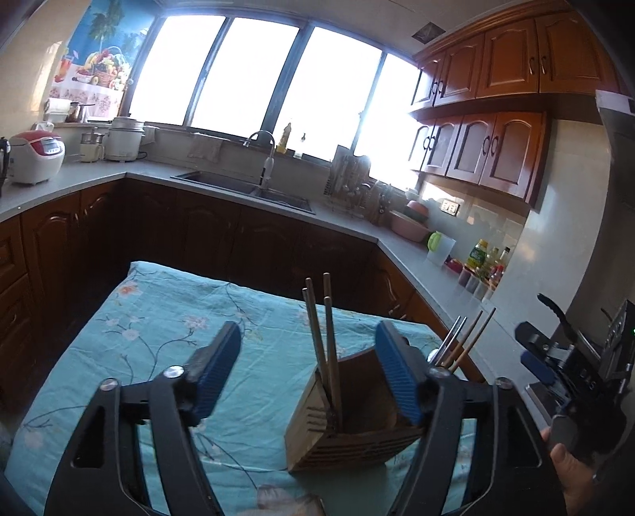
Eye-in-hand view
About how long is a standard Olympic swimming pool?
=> An Olympic swimming pool is 50 metres long.
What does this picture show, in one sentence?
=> A gripper is holding a woven basket with chopsticks and other utensils over a cloth-covered surface in a kitchen, with a counter and windows behind.
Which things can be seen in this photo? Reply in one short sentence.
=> There are wooden cabinets, a sink, a rice cooker, bottles, a basket, chopsticks, a cloth and a gripper.
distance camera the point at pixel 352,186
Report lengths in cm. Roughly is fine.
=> Roughly 148 cm from the viewpoint.
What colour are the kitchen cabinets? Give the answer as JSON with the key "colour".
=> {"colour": "brown"}
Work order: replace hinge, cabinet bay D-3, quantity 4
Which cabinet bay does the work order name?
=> Bay D-3
